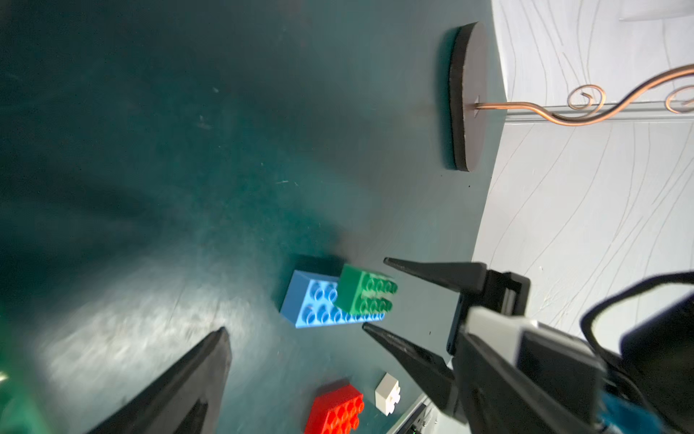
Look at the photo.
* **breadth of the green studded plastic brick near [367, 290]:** 32 millimeters
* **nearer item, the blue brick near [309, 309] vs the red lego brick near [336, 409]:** The blue brick
